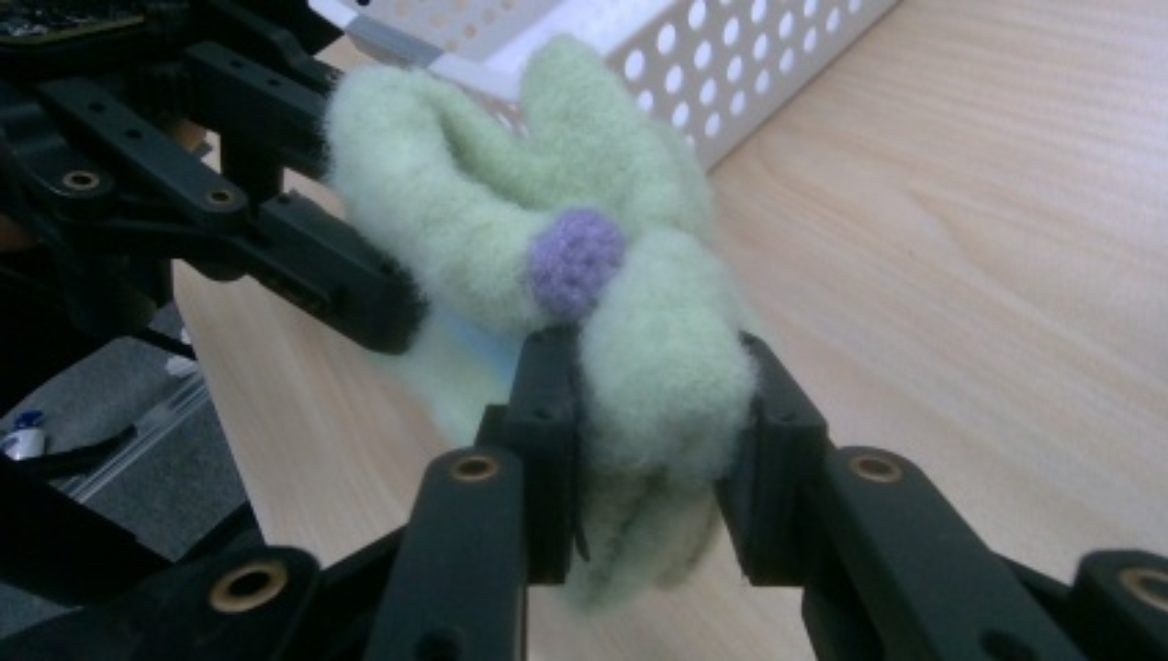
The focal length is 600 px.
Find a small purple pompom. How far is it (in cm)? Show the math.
Position in the image: (577, 249)
Edge pixels: (538, 302), (611, 223)
Span in the image = sqrt((611 - 538)^2 + (302 - 223)^2) = 108 px
Physical span ≈ 1.7 cm
Distance from the camera = focal length * physical span / span in the image = 600 * 1.7 / 108 = 9.4 cm
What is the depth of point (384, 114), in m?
0.097
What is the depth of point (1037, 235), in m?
0.187
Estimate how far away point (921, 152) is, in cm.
21.9
